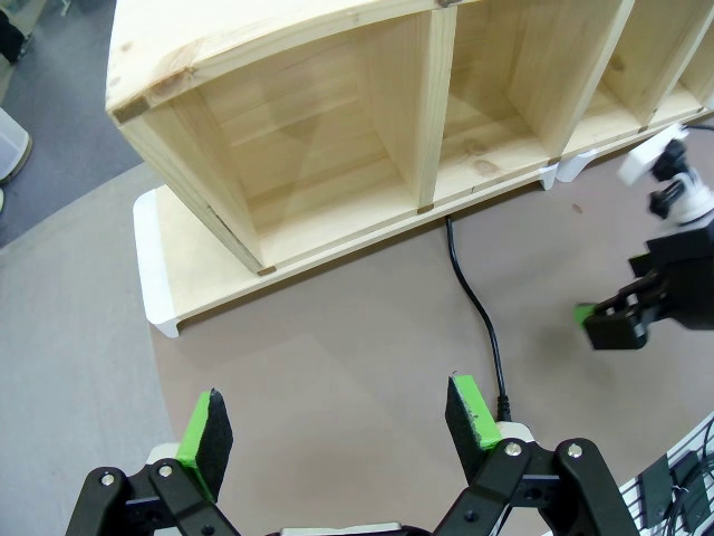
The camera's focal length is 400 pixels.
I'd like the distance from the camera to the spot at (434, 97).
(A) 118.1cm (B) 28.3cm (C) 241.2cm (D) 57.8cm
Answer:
B
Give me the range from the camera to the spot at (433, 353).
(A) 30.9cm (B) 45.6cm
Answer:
B
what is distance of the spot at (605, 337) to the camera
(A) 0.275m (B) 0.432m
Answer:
A
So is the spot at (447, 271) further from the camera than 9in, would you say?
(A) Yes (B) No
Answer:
A
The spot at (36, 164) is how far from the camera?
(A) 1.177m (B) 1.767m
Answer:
B
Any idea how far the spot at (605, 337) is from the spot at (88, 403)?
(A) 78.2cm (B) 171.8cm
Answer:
B
